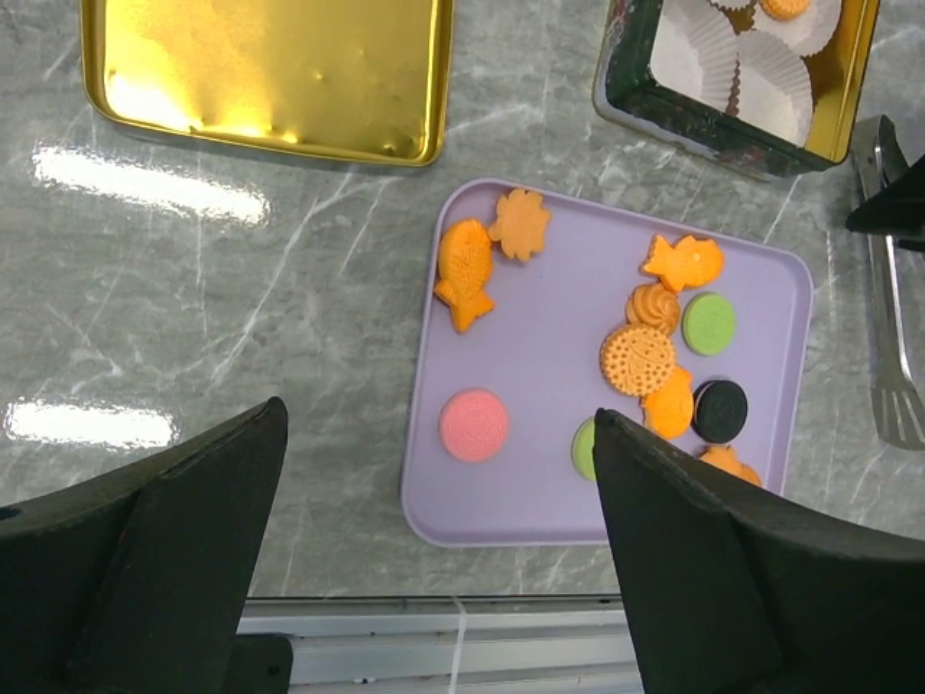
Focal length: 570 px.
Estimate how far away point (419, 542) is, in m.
0.347
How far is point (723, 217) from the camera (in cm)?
41.0
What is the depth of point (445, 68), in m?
0.320
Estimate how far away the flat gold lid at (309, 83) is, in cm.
28.3
